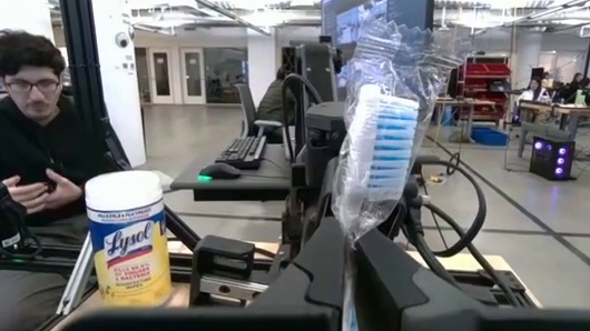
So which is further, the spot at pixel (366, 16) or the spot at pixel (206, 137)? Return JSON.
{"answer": "spot at pixel (206, 137)"}

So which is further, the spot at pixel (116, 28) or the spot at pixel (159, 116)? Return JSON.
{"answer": "spot at pixel (159, 116)"}

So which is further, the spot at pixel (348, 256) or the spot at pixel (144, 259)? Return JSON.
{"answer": "spot at pixel (144, 259)"}

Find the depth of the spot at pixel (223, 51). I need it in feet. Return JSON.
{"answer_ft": 17.7}

